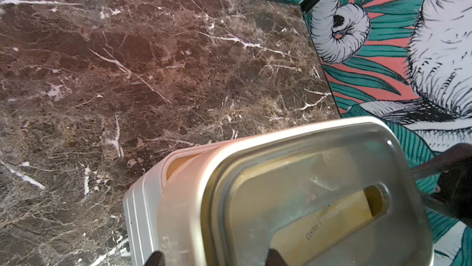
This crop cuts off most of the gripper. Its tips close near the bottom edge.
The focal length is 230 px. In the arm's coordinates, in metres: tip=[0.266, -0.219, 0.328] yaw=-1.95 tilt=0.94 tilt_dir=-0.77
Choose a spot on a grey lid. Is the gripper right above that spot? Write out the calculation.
Grey lid: at (285, 196)
Where the gripper would land: (208, 260)
Offset right in the image: about 0.049 m
Offset up in the image: about 0.028 m
Image right, in the arm's axes = (cos(yaw), sin(yaw)) = (cos(-1.95), sin(-1.95)) = (-0.370, -0.929)
Image up, in the arm's axes = (-sin(yaw), cos(yaw)) = (0.929, -0.370)
Move = offset right * image right + offset up * image up = 0.049 * (-0.370, -0.929) + 0.028 * (0.929, -0.370) = (0.008, -0.056) m
Target = tip + move = (0.266, -0.219) + (0.008, -0.056) = (0.274, -0.275) m
Distance to move = sqrt(0.008^2 + (-0.056)^2) = 0.057 m
Lined up (within 0.02 m)? 0.057 >= 0.02, so no
